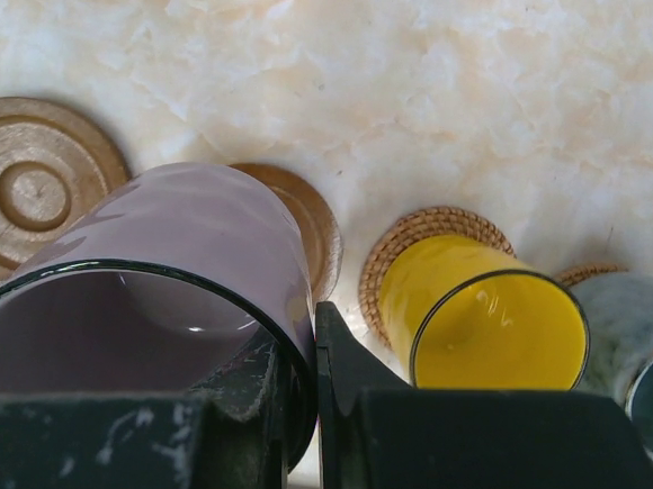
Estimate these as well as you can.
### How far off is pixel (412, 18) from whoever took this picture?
25.2 cm

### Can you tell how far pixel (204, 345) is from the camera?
17.0 cm

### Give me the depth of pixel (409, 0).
24.9 cm

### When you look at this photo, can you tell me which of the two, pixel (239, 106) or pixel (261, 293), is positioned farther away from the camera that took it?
Pixel (239, 106)

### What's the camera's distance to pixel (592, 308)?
25.4 cm

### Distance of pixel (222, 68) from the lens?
24.7 cm

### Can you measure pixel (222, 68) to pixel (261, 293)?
18.7 cm

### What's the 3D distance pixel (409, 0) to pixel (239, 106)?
11.4 cm

